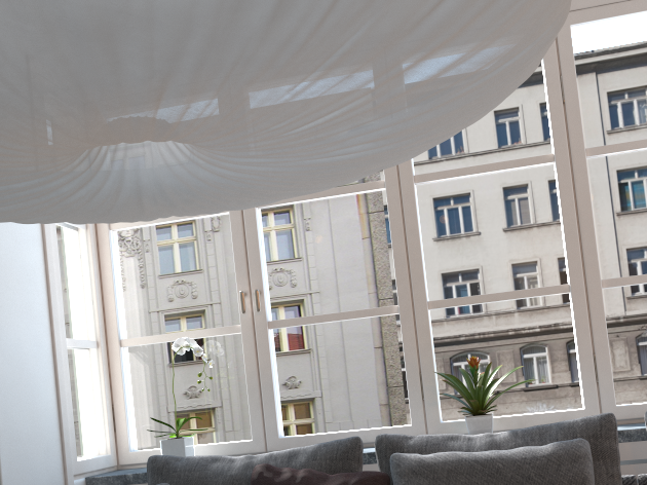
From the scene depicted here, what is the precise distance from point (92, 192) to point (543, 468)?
1805 millimetres

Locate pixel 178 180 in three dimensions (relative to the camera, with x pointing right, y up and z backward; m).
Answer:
(-0.27, 0.11, -1.71)

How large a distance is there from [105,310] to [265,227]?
59038 millimetres

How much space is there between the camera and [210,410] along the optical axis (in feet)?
204

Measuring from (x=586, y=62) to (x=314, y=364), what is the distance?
25319 mm

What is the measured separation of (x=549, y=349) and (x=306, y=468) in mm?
55351

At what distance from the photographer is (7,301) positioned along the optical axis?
3.27 m

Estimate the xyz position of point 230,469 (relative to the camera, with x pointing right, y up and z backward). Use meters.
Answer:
(-0.34, -0.82, -3.21)

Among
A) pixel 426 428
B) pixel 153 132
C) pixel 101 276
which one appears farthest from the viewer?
pixel 101 276

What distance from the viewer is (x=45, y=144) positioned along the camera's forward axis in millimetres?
1341

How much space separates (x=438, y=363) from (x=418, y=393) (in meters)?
56.3

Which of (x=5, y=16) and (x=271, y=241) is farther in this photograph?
(x=271, y=241)

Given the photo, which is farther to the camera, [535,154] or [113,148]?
[535,154]

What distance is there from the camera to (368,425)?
58962 mm

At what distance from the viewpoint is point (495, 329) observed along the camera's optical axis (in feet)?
190

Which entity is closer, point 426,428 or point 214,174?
point 214,174

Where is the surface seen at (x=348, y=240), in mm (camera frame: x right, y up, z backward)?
(1669, 66, -61165)

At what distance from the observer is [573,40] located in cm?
2746

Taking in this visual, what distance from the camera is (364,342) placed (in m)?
60.0

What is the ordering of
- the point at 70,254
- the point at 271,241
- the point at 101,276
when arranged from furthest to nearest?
1. the point at 271,241
2. the point at 70,254
3. the point at 101,276

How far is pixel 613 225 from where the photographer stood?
55590mm

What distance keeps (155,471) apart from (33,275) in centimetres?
90

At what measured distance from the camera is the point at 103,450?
20.6 meters
